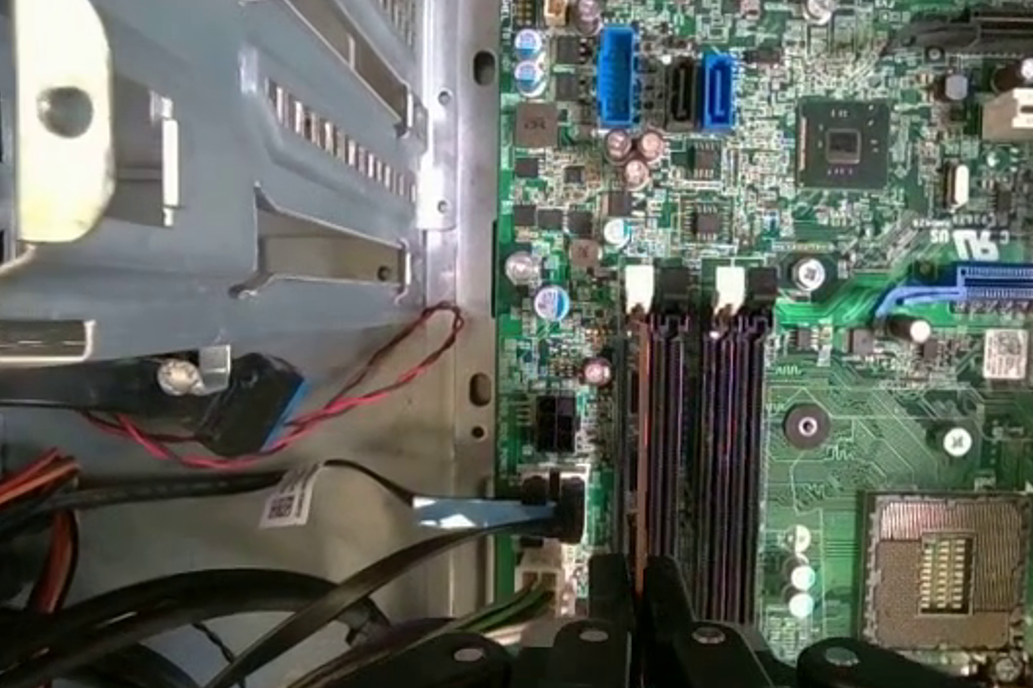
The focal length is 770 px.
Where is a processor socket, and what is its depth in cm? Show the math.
Position in the image: (938, 568)
Edges: (866, 572), (1024, 572)
Apparent span = 1024 - 866 = 158 px
Real span: about 4.2 cm
Distance from the camera = focal length * real span / apparent span = 770 * 4.2 / 158 = 20.5 cm
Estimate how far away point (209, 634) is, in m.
0.199
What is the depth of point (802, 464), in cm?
19.9
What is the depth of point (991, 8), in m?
0.186
